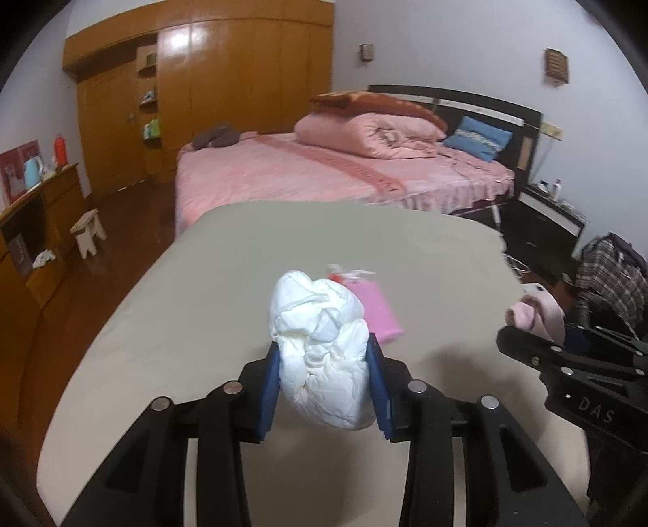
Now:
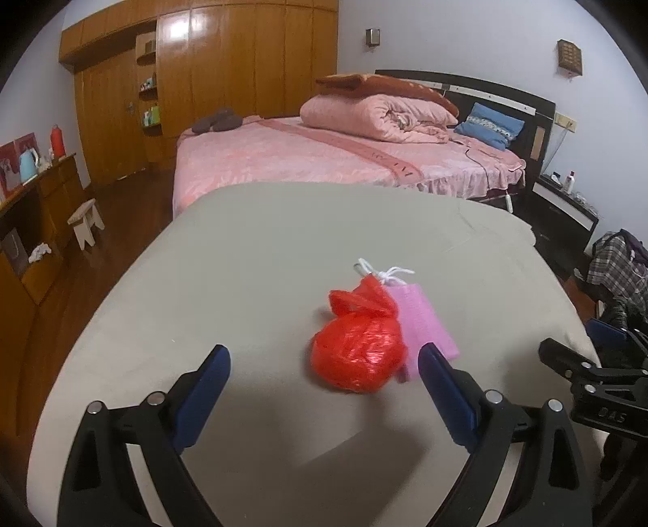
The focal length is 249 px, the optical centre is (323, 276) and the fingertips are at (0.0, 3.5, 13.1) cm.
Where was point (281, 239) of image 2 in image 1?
[275, 249]
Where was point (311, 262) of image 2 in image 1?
[298, 266]
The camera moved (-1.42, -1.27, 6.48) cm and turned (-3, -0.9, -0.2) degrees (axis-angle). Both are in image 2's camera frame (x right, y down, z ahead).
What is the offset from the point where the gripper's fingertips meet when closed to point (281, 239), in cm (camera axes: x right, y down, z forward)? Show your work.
Same point in image 1: (275, 249)
Lens distortion: small
Without the rotation = (275, 249) rotated by (3, 0.9, 0.2) degrees = (279, 236)
Parallax in y = 236 - 239 = -3 px, too small to triangulate
Depth by eye ~ 26.4 cm
Right of the camera = (x - centre x) * depth / focal length = (281 - 323) * 26.4 / 249 = -4.5 cm
Down from the camera = (y - centre y) * depth / focal length = (239 - 276) * 26.4 / 249 = -3.9 cm
Offset = (right, down, depth) - fingertips = (-4.5, -3.9, 26.4) - (0.0, 3.5, 13.1) = (-4.5, -7.4, 13.3) cm
Would closing now pinch that exact spot? no
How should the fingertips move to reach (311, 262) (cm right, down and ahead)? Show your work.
Same point in image 1: (298, 266)
Lens distortion: small
Without the rotation = (298, 266) rotated by (3, 0.9, 0.2) degrees = (302, 253)
Parallax in x = 302 - 311 = -9 px, too small to triangulate
Depth by eye ~ 23.7 cm
Right of the camera = (x - centre x) * depth / focal length = (311 - 323) * 23.7 / 249 = -1.1 cm
Down from the camera = (y - centre y) * depth / focal length = (262 - 276) * 23.7 / 249 = -1.3 cm
Offset = (right, down, depth) - fingertips = (-1.1, -1.3, 23.7) - (0.0, 3.5, 13.1) = (-1.1, -4.8, 10.6) cm
Would closing now pinch that exact spot? no
